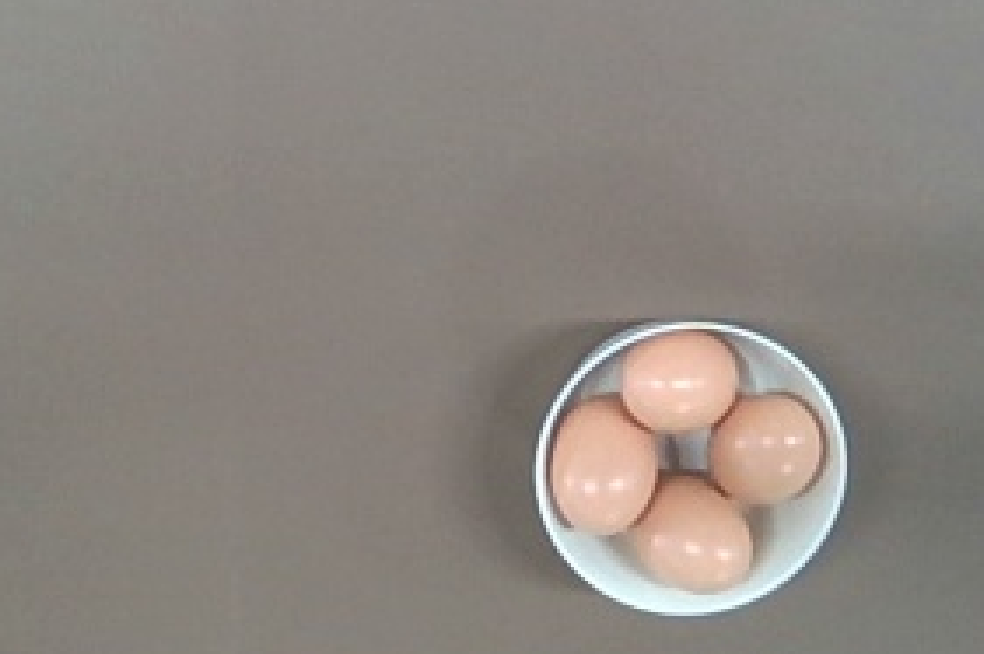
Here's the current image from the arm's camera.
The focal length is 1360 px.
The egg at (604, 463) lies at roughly 0.52 meters from the camera.
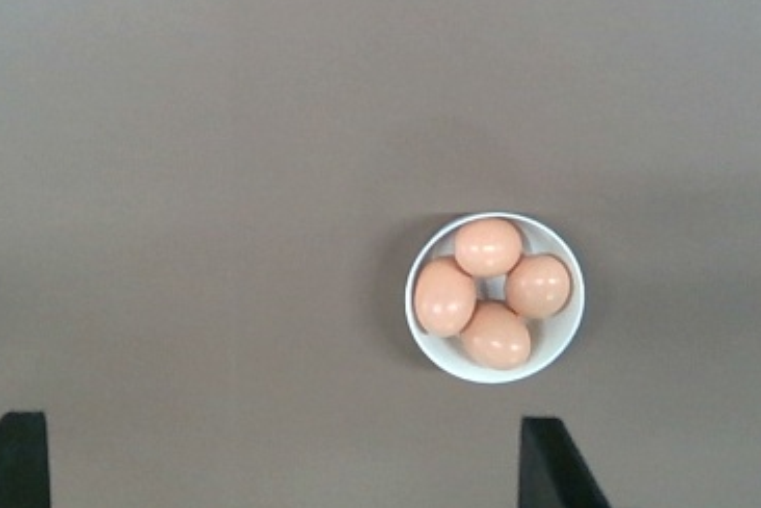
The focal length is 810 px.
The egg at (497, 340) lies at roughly 0.53 meters from the camera.
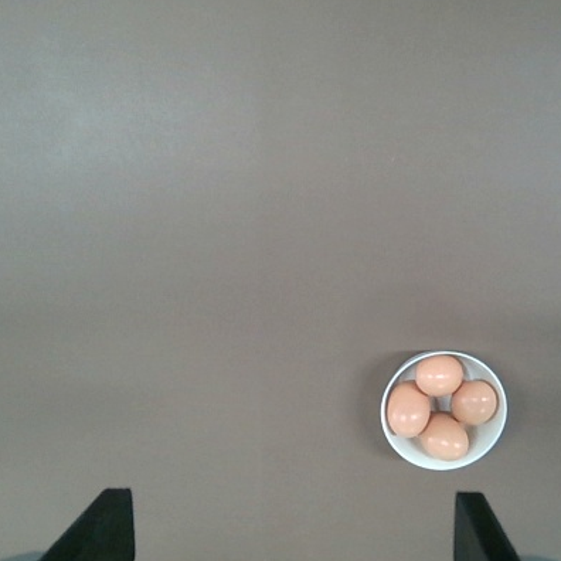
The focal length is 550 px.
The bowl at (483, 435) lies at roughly 0.53 meters from the camera.
